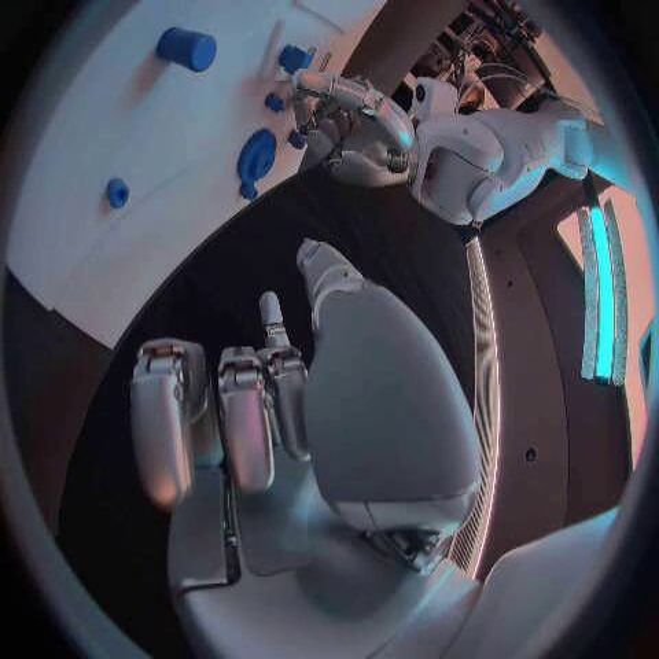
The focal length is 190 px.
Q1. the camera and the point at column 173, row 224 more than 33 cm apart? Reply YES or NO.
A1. NO

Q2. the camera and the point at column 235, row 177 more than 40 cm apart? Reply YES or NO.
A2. NO

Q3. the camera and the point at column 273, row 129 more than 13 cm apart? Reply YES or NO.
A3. YES

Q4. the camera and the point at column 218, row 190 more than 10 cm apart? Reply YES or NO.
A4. YES

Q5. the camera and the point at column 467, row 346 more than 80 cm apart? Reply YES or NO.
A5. YES

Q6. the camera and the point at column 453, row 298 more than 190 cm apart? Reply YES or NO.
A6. NO

